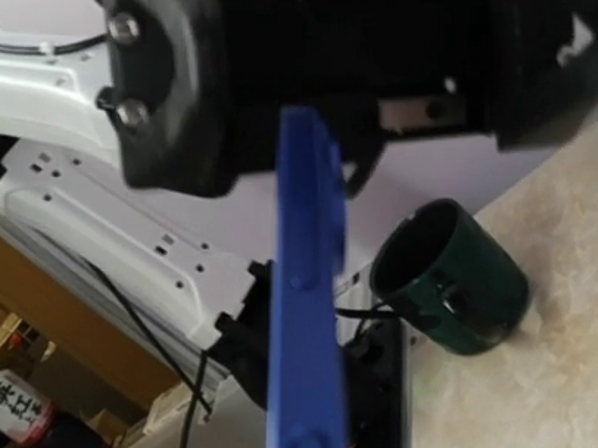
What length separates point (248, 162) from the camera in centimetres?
19.9

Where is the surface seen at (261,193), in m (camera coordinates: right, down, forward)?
(-0.038, -0.030, 0.756)

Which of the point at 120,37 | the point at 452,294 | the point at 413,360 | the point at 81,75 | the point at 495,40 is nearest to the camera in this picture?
the point at 120,37

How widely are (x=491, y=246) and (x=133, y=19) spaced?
397 mm

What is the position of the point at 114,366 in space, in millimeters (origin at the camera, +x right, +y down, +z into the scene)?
(-433, 335, 1727)

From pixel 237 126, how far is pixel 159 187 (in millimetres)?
29

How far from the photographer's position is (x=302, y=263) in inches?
3.81

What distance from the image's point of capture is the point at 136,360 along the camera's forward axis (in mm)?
1747

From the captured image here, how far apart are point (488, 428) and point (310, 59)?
1.136 ft

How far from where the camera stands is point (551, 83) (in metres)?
0.182

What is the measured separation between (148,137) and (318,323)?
3.67 inches

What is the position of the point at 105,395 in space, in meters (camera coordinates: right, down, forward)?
(-0.995, 0.889, 3.774)

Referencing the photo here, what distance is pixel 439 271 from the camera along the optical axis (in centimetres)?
49.4

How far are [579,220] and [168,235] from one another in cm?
30.4

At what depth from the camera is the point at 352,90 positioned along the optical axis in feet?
0.678

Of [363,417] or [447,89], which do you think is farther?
[363,417]

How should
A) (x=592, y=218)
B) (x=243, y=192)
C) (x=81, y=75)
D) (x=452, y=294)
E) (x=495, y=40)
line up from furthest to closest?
1. (x=243, y=192)
2. (x=592, y=218)
3. (x=452, y=294)
4. (x=81, y=75)
5. (x=495, y=40)

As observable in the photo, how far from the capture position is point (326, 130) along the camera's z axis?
0.434 feet

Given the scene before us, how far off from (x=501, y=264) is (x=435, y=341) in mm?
76

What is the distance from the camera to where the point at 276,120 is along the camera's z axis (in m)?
0.196

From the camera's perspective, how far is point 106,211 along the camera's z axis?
507 mm

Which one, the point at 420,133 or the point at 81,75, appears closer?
the point at 420,133

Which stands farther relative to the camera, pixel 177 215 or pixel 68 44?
pixel 177 215
